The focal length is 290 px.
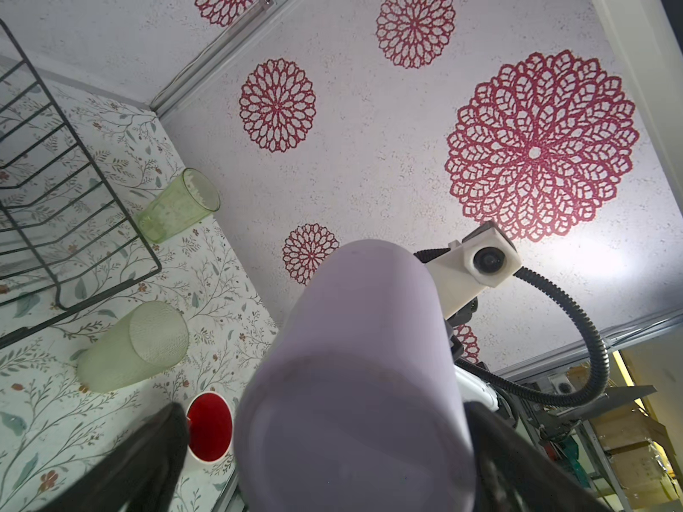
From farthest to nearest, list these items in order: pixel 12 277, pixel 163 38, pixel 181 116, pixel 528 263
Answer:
pixel 181 116, pixel 528 263, pixel 163 38, pixel 12 277

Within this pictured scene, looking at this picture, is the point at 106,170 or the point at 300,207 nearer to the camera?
the point at 106,170

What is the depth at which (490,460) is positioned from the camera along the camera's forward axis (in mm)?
82

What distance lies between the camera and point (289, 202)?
0.776 metres

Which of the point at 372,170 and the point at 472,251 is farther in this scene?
the point at 372,170

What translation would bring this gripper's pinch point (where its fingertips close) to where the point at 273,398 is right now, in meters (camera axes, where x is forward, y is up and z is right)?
(-0.021, 0.016, -0.012)

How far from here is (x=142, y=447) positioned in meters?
0.070

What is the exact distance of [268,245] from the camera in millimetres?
812

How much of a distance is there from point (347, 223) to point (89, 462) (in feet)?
2.028

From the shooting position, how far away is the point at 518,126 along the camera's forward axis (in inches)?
25.66

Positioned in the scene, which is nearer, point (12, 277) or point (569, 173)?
point (12, 277)

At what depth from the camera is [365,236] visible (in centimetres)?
76.3

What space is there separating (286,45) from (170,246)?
519 mm

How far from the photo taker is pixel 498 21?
61.1 cm

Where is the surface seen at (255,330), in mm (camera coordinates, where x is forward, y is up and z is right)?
(689, -169, -213)

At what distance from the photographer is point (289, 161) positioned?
75.0cm

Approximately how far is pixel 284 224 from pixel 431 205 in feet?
1.283

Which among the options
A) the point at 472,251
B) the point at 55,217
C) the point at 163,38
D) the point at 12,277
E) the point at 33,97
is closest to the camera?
the point at 472,251

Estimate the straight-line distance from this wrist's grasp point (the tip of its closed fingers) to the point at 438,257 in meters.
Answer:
0.189

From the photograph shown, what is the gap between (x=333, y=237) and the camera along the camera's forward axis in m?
0.777

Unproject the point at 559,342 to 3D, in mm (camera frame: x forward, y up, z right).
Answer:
(746, -203, 543)

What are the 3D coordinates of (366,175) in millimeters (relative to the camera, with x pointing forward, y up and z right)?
(728, 191, 59)

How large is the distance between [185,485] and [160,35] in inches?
31.03

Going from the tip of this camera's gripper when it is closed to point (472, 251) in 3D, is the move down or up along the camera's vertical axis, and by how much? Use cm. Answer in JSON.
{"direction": "up", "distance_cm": 5.3}

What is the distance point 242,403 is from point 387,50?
0.759m

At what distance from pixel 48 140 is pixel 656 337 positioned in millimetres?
1260

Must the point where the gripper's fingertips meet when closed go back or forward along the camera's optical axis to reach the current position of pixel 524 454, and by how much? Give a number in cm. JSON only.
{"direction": "back", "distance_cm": 2.5}
